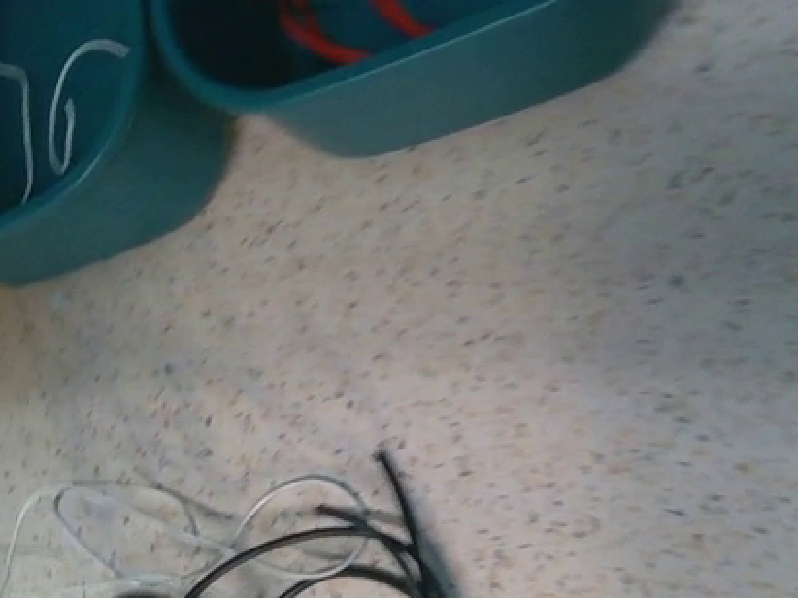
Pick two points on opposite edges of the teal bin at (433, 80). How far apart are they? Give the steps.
True size ≈ 14.5 cm
Edge pixels: (160, 45), (639, 45)
Apparent size = 639 - 160 = 479 px
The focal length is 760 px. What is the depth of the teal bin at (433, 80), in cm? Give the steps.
Depth = focal length × true size / apparent size = 760 × 14.5 / 479 = 23.0 cm
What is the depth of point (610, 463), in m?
0.227
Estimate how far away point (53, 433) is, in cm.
31.5
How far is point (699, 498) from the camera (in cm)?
21.6
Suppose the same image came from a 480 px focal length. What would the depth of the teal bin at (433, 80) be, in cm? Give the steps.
Depth = focal length × true size / apparent size = 480 × 14.5 / 479 = 14.5 cm
